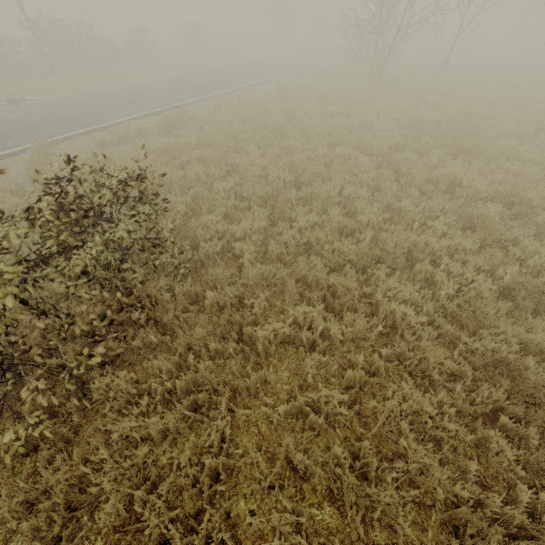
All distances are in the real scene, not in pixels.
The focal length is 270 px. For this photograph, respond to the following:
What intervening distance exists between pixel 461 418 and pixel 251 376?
8.41ft

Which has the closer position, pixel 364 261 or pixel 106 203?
pixel 106 203

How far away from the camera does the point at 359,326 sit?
390cm

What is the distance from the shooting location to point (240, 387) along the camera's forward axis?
3.39 meters

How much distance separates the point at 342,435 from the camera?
10.5 ft

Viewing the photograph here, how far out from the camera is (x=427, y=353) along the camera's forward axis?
3.35 metres

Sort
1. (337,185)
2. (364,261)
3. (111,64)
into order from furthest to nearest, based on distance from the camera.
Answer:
(111,64), (337,185), (364,261)

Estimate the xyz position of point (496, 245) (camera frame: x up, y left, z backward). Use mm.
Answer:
(554, -4614, -5625)

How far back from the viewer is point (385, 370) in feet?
11.6

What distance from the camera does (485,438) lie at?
3.04 m

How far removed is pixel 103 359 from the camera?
350 cm

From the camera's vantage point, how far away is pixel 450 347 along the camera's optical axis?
13.1 ft

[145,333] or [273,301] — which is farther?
[273,301]

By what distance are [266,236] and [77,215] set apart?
135 inches

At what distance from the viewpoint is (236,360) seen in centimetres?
386

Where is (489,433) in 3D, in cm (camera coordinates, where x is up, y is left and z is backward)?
(-171, -230, -289)

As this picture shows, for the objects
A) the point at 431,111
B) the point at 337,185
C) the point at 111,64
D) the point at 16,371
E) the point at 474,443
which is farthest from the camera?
the point at 111,64

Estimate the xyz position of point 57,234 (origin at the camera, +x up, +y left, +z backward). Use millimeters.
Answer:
(459, 2603, -3299)

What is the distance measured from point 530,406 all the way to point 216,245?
5.15 metres

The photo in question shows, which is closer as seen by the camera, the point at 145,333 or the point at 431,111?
the point at 145,333

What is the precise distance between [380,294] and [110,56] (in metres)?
27.6
